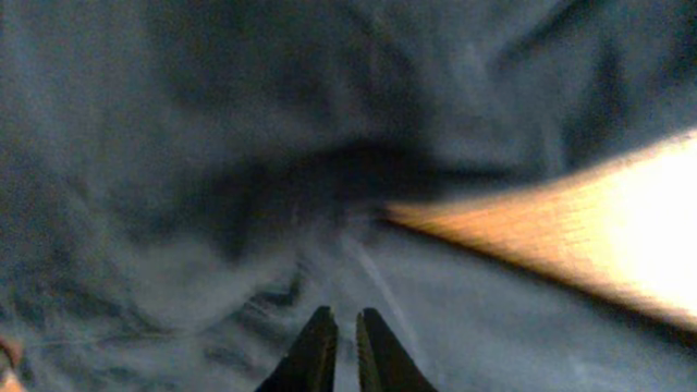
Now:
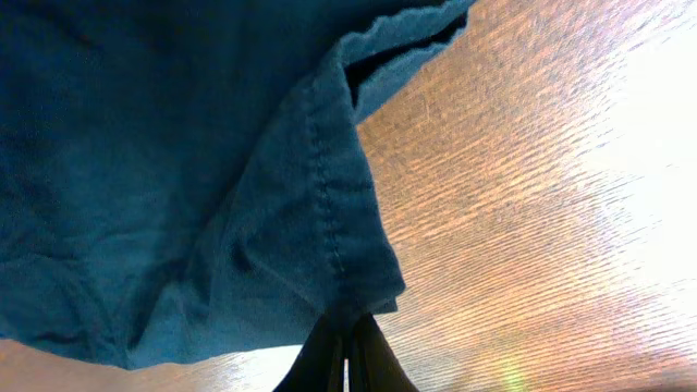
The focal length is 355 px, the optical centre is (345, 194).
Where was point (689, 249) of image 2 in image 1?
out of view
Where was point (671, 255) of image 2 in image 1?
out of view
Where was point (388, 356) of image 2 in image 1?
on the gripper
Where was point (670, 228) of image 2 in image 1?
out of view
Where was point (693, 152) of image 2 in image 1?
out of view
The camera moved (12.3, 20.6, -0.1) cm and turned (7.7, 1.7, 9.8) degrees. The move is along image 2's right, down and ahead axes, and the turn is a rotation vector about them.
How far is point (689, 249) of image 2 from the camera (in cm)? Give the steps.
Same point in image 1: out of view, so can't triangulate
Depth by eye: about 13.4 cm
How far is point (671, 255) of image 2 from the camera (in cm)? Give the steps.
Same point in image 1: out of view, so can't triangulate
Depth by eye: about 13.7 cm
